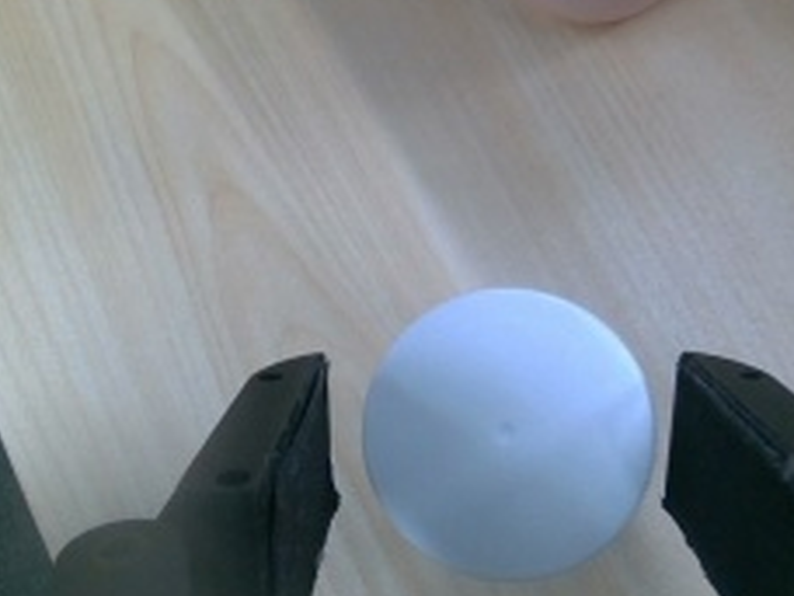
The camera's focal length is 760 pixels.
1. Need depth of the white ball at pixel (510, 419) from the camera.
8.8 centimeters
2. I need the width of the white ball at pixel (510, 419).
3.4 centimeters
